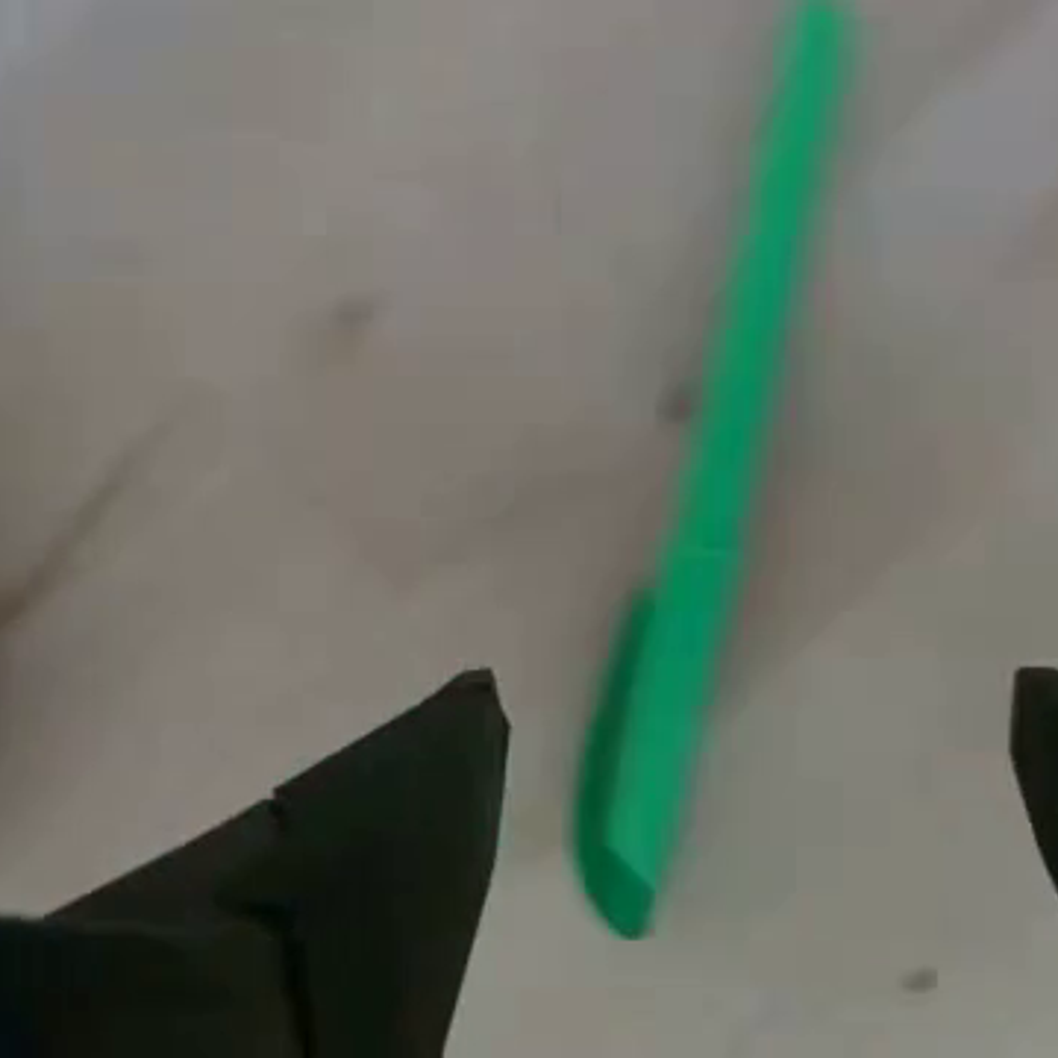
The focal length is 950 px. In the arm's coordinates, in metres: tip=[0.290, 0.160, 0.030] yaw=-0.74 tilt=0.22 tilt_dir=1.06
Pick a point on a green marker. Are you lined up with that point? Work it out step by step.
Green marker: at (715, 533)
Where the gripper would land: (740, 619)
Offset right in the picture ~ -0.004 m
Offset up in the picture ~ 0.014 m
Picture right, in the arm's axes = (cos(yaw), sin(yaw)) = (cos(-0.74), sin(-0.74)) = (0.738, -0.674)
Picture up, in the arm's axes = (-sin(yaw), cos(yaw)) = (0.674, 0.738)
Move = offset right * picture right + offset up * picture up = -0.004 * (0.738, -0.674) + 0.014 * (0.674, 0.738) = (0.006, 0.013) m
Goal = tip + move = (0.290, 0.160) + (0.006, 0.013) = (0.296, 0.173) m
Distance to move = sqrt(0.006**2 + 0.013**2) = 0.014 m
Lined up (within 0.02 m)? 0.014 < 0.02, so yes
